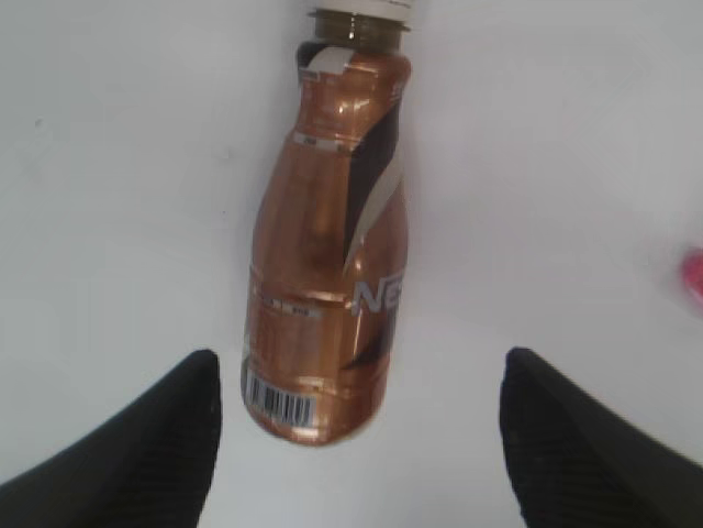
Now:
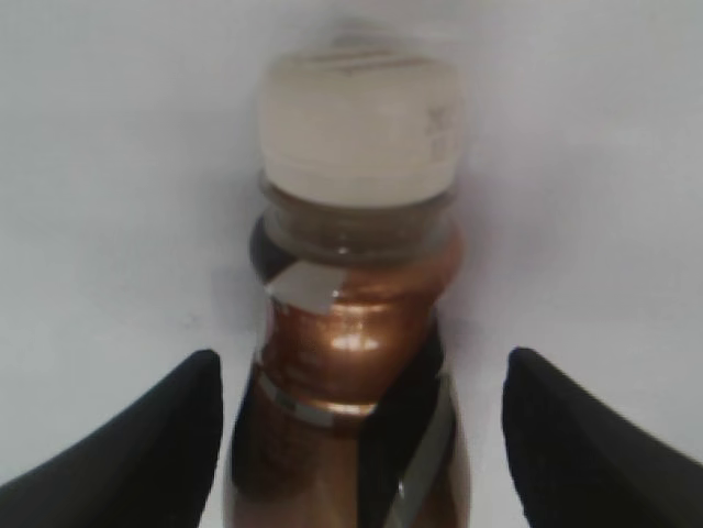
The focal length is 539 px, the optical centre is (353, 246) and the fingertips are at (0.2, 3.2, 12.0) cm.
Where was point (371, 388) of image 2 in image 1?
[359, 129]
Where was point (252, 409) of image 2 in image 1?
[285, 160]
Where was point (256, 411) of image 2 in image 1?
[289, 158]
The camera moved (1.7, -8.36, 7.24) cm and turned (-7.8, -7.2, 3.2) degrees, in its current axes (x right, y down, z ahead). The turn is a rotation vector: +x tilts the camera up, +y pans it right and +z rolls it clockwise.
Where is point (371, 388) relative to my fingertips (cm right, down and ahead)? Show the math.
Same point in image 1: (359, 129)
Lens distortion: small
Without the rotation = (359, 129) rotated by (7.8, 7.2, -3.2) degrees = (420, 46)
Disparity in y = 46 - 388 = -342 px
Pixels from centre = 46 - 246 = -200 px
Depth = (focal length * move down - pixels from centre * move ahead) / disparity = (539 * (-8.36) - (-200) * 7.24) / (-342) = (-4506.04 - (-1448)) / (-342) = -3058.04 / (-342) = 8.9 cm
Right of the camera = (x - centre x) * depth / focal length = (371 - 353) * 8.9 / 539 = 0.3 cm
Down from the camera = (y - centre y) * depth / focal length = (388 - 246) * 8.9 / 539 = 2.3 cm
Offset = (right, down, depth) - fingertips = (0.3, 2.3, 8.9) - (0.2, 3.2, 12.0) = (0.1, -0.9, -3.1) cm
If I closed now, would that point be between the fingertips? no
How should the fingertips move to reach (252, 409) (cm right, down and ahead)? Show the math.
Same point in image 1: (285, 160)
Lens distortion: small
Without the rotation = (285, 160) rotated by (7.8, 7.2, -3.2) degrees = (345, 86)
Disparity in y = 86 - 409 = -323 px
Pixels from centre = 86 - 246 = -160 px
Depth = (focal length * move down - pixels from centre * move ahead) / disparity = (539 * (-8.36) - (-160) * 7.24) / (-323) = (-4506.04 - (-1158.4)) / (-323) = -3347.64 / (-323) = 10.4 cm
Right of the camera = (x - centre x) * depth / focal length = (252 - 353) * 10.4 / 539 = -1.9 cm
Down from the camera = (y - centre y) * depth / focal length = (409 - 246) * 10.4 / 539 = 3.1 cm
Offset = (right, down, depth) - fingertips = (-1.9, 3.1, 10.4) - (0.2, 3.2, 12.0) = (-2.1, -0.1, -1.6) cm
If I closed now, would that point be between the fingertips? maybe
